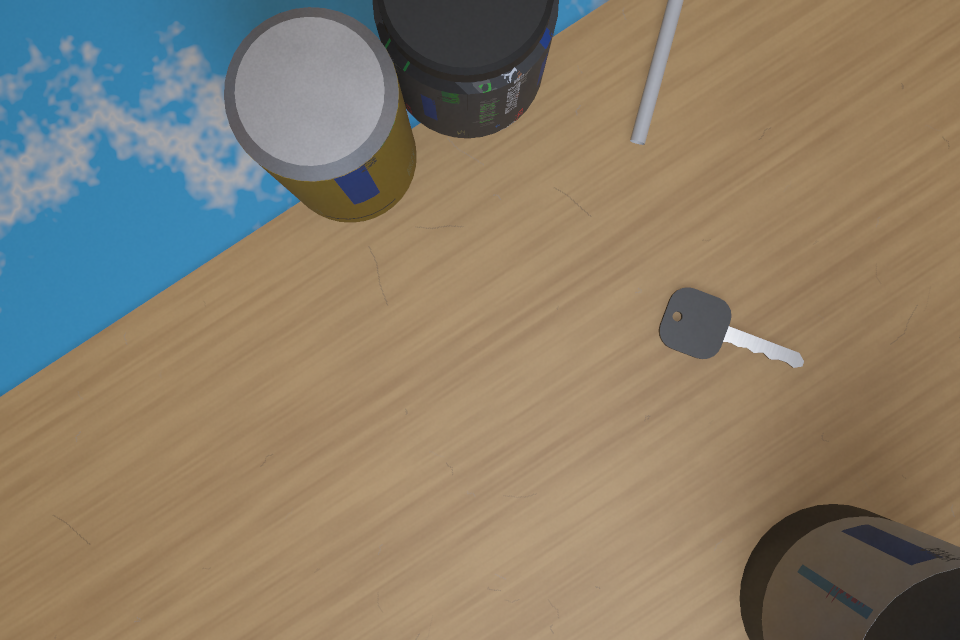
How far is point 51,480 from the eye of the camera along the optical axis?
51.5 cm

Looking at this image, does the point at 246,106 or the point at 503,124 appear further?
the point at 503,124

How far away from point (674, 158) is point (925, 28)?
0.12 metres

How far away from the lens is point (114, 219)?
1.706 feet

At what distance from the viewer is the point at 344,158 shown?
15.16 inches

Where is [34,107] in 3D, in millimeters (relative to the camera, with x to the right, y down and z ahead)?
(-181, -86, 521)

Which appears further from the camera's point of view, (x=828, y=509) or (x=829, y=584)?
(x=828, y=509)

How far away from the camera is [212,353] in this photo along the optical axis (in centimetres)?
51.7

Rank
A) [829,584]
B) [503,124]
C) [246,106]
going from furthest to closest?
[503,124] → [829,584] → [246,106]

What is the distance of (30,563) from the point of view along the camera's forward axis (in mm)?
514

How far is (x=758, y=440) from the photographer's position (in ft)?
1.70

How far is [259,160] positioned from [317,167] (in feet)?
0.06

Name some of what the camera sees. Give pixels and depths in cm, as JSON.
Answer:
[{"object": "key", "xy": [711, 329], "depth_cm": 51.5}]

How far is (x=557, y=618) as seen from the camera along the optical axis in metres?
0.52

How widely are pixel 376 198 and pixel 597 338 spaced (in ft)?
0.37

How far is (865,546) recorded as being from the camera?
42.5cm

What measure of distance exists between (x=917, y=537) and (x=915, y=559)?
37 millimetres

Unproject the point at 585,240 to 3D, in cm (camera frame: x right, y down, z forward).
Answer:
(4.3, -3.2, 51.9)
